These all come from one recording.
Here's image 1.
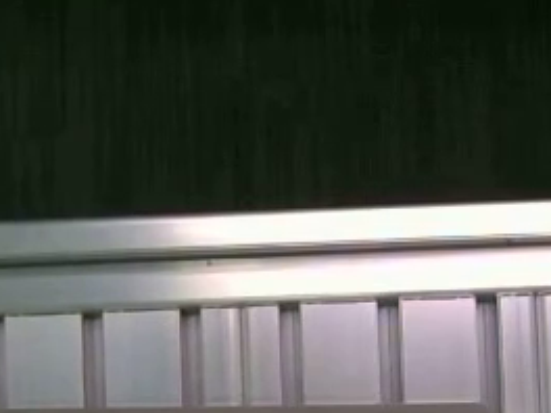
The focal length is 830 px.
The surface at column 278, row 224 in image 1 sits 13.3 inches from the camera.
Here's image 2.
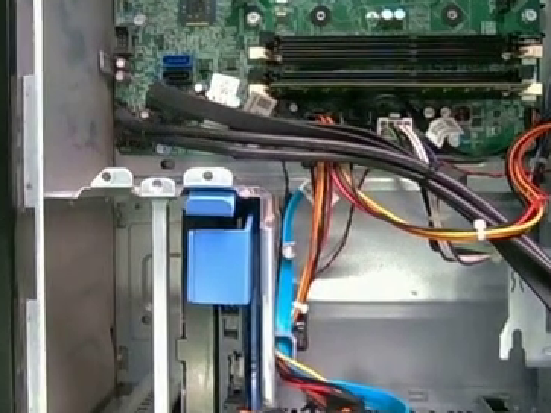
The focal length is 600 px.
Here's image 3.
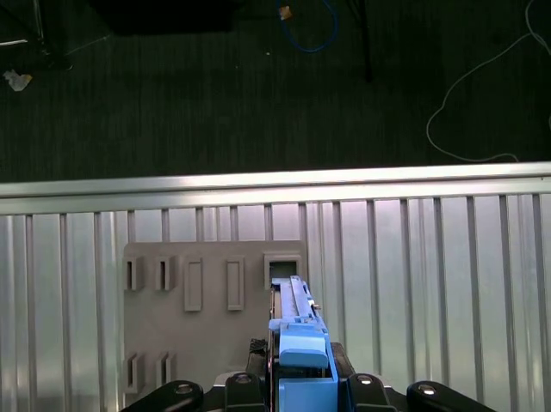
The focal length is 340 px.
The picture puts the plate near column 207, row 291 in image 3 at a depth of 15.0 inches.
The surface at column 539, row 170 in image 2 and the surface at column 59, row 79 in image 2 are 9.9 inches apart.
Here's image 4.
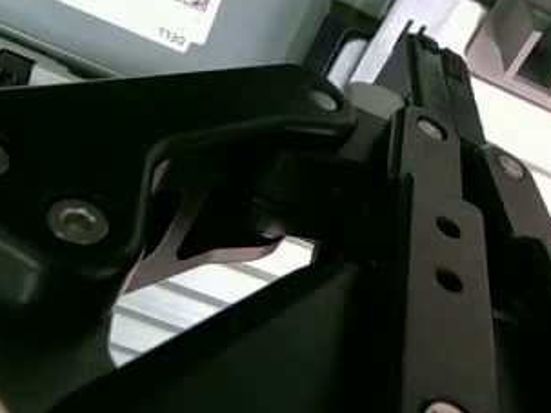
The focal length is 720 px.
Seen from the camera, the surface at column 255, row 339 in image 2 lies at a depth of 8.7 inches.
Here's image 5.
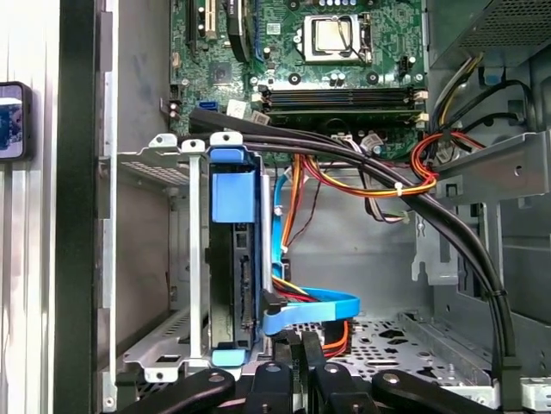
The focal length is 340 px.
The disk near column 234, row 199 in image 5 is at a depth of 7.1 inches.
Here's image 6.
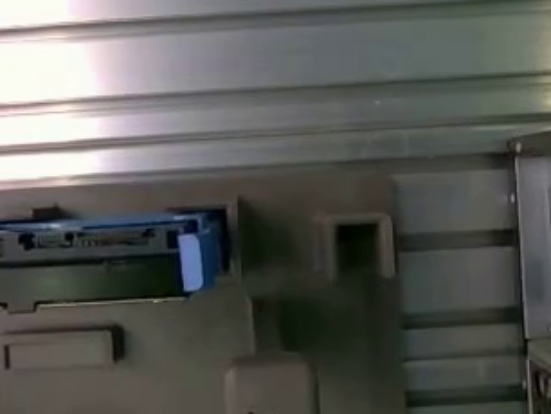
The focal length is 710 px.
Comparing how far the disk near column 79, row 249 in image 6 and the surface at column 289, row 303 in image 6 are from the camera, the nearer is the disk near column 79, row 249 in image 6.
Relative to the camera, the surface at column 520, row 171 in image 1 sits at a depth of 44.7 inches.
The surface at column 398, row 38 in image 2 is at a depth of 13.3 inches.
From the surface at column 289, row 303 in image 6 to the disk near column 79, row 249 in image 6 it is 6.6 inches.
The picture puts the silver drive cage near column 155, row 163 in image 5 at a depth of 8.3 inches.
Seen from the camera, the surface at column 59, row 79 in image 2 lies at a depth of 10.9 inches.
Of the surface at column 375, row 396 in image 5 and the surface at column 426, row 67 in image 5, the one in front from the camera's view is the surface at column 375, row 396 in image 5.
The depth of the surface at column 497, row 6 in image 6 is 14.6 inches.
